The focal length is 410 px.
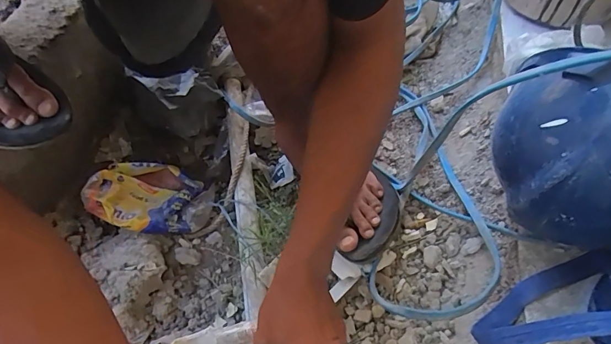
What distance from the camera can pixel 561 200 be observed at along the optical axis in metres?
0.36

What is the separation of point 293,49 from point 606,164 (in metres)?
0.27

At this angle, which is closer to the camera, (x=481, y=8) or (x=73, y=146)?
(x=73, y=146)

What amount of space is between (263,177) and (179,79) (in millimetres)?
213

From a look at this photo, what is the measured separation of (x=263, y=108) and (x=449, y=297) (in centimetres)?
42.0

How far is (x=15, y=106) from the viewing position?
49.2 centimetres

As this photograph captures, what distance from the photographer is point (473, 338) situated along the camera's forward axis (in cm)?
44.7

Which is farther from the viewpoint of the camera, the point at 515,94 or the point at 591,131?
the point at 515,94

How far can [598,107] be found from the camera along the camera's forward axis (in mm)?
333

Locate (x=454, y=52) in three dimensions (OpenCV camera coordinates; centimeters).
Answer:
(27.8, -22.2, 77.0)

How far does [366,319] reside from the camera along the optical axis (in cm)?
51.8

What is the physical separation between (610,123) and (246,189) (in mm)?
457

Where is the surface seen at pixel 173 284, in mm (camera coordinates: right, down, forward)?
(-197, 168, 617)

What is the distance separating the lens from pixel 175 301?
23.64 inches

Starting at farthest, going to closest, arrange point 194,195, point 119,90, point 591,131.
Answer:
1. point 119,90
2. point 194,195
3. point 591,131

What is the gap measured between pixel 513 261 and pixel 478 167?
155 millimetres

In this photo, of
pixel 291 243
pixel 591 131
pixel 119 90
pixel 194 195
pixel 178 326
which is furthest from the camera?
pixel 119 90

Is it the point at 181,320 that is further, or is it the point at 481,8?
the point at 481,8

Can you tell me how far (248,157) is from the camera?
67.4cm

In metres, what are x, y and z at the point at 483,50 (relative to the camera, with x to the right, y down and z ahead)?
(0.307, -0.209, 0.713)

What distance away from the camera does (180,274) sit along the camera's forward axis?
0.63m

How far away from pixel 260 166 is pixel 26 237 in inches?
16.03

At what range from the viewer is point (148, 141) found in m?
0.76
